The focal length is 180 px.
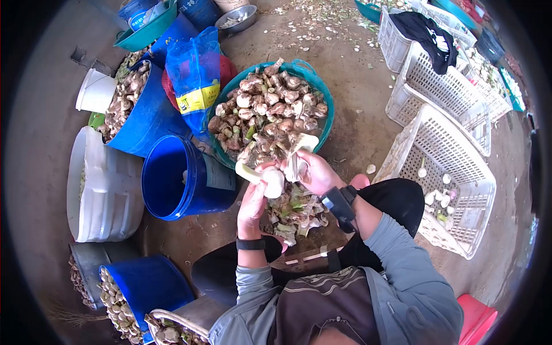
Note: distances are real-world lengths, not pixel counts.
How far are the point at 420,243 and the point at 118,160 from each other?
5.564 ft

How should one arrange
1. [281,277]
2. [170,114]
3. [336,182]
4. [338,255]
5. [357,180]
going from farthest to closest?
[170,114]
[357,180]
[281,277]
[338,255]
[336,182]

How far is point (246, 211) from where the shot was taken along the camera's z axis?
0.371 metres

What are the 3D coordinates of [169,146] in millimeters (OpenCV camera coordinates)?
(-433, -119, 642)

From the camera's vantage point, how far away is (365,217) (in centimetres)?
29.8

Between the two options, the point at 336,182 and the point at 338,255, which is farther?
the point at 338,255

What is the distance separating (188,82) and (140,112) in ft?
0.884

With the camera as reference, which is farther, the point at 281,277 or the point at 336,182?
the point at 281,277

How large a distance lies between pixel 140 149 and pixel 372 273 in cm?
107.1

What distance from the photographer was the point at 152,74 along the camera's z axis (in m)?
0.602

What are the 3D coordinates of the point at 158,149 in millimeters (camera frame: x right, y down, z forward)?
(-475, -106, 619)

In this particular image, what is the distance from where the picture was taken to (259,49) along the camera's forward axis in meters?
0.986

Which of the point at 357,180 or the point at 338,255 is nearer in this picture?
the point at 338,255

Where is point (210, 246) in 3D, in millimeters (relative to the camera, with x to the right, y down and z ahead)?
(-336, 386, 855)

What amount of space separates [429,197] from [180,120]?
1.339 meters

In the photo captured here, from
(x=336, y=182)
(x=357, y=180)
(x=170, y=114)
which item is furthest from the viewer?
(x=170, y=114)

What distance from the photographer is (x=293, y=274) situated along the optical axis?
540mm

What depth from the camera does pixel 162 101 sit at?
0.688 meters

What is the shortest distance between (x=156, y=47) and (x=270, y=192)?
3.721 feet

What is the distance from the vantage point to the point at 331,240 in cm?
71.3

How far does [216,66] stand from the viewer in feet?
2.329

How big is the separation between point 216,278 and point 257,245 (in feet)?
0.548

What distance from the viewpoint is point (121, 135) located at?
23.57 inches
